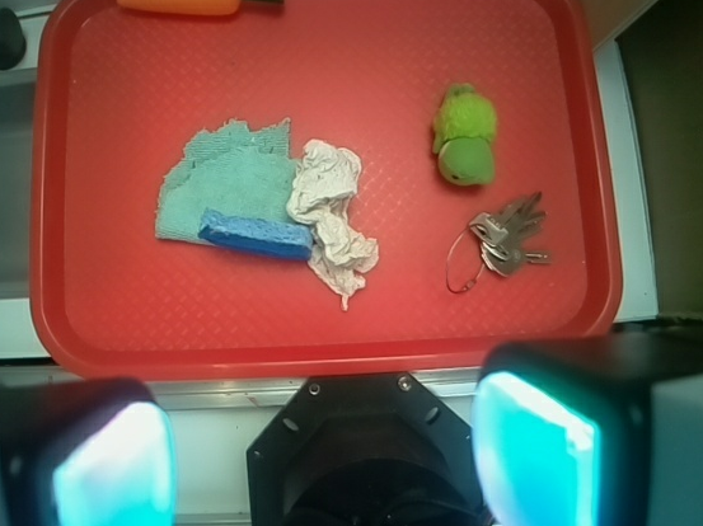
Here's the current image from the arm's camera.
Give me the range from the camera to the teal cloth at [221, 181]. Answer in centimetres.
Roughly 28.9 cm from the viewpoint.

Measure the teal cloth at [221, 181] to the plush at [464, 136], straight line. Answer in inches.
About 6.6 in.

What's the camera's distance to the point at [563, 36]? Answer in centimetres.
Looks like 31.2 cm.

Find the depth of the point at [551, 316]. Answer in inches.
11.8 in from the camera.

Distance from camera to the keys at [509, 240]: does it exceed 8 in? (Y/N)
Y.

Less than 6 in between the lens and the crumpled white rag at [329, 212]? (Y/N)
N.

